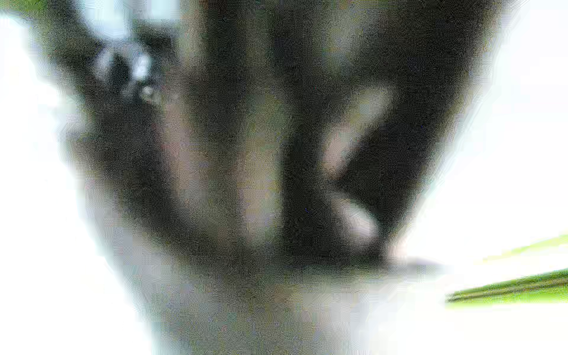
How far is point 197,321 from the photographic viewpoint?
56 millimetres

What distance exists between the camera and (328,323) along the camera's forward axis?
50 mm

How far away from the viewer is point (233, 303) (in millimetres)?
48

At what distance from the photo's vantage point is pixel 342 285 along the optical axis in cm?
5.2

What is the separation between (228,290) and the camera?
1.90 inches
